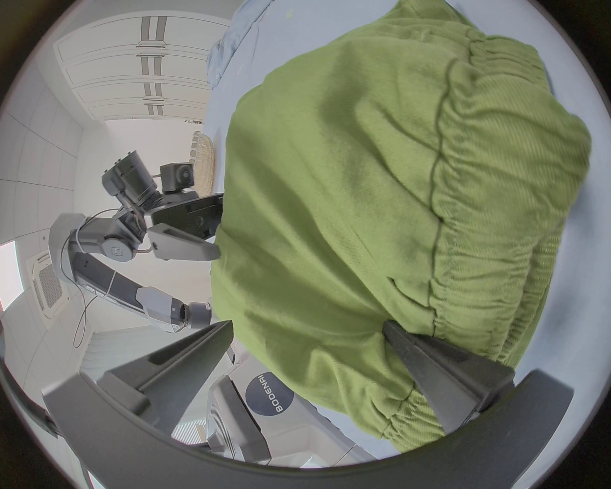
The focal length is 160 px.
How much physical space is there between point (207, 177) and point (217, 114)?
30.7 centimetres

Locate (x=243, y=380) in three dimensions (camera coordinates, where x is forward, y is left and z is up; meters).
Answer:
(0.222, 0.105, -0.230)

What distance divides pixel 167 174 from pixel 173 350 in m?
0.18

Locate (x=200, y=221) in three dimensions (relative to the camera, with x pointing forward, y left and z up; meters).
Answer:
(0.159, 0.113, 0.025)

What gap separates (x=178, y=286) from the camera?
3.03 metres

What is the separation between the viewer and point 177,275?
115.63 inches

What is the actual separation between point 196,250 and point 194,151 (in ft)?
1.35

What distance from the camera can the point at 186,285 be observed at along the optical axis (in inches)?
124.20

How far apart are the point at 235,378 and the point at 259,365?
48 millimetres

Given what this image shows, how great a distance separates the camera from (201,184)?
395mm

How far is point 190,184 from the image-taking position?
15.5 centimetres

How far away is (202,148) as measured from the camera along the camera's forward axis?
1.221ft

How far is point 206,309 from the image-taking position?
0.40 meters

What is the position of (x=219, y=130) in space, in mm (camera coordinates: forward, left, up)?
(415, 268, 359)

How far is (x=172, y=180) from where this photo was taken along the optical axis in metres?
0.14

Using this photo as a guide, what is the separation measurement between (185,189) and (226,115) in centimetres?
35.3

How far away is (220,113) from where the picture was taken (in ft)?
1.39
